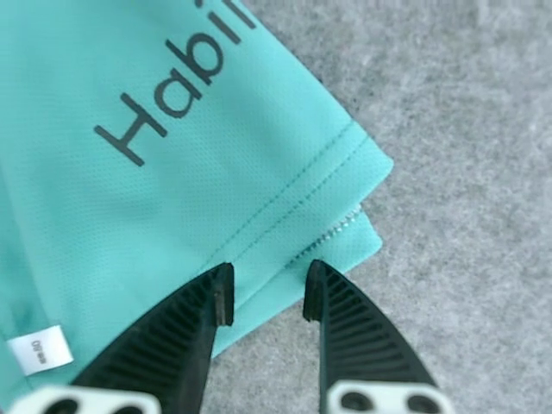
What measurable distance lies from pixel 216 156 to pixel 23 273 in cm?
8.2

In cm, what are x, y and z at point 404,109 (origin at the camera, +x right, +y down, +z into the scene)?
(4.5, -3.1, 13.0)

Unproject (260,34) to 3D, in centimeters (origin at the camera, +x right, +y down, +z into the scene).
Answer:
(-0.3, -5.2, 12.1)

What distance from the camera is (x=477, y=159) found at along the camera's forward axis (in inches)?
5.21

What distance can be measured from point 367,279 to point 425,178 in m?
0.041

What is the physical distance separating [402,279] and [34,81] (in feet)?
0.459

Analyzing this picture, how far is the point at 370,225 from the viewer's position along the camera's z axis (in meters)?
0.129

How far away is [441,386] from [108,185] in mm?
141

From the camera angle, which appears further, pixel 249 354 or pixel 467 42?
pixel 249 354

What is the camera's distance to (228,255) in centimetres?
13.0

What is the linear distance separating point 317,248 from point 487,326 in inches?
2.86

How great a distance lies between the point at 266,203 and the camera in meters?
0.125

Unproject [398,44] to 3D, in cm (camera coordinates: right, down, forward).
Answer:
(4.1, -5.1, 12.6)

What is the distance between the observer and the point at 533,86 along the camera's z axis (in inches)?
5.00

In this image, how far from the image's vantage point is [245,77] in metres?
0.119

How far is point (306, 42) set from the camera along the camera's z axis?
0.127m

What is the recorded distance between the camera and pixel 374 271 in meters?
0.141

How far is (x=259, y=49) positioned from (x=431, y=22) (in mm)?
56

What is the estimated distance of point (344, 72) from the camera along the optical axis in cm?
12.8

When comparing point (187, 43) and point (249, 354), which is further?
point (249, 354)
